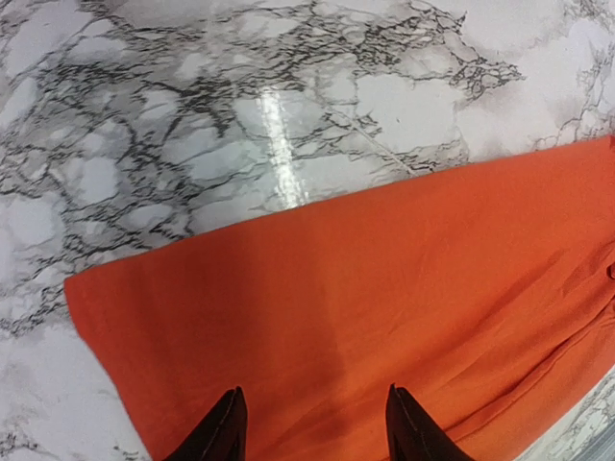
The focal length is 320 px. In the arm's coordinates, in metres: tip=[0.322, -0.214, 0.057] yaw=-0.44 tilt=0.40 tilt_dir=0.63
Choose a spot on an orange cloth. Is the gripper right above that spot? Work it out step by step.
Orange cloth: pixel (457, 285)
Where the gripper would land: (294, 345)
Error right in the image: about 0.085 m
Error up in the image: about 0.022 m
Image right, in the arm's axes = (cos(yaw), sin(yaw)) = (cos(-0.44), sin(-0.44)) = (0.905, -0.426)
Image up, in the arm's axes = (-sin(yaw), cos(yaw)) = (0.426, 0.905)
Move = error right * image right + error up * image up = 0.085 * (0.905, -0.426) + 0.022 * (0.426, 0.905) = (0.086, -0.016) m
New position = tip + move = (0.322, -0.214) + (0.086, -0.016) = (0.408, -0.230) m
Distance to move = sqrt(0.086^2 + (-0.016)^2) = 0.087 m
Lined up (within 0.02 m)? 0.087 >= 0.02, so no
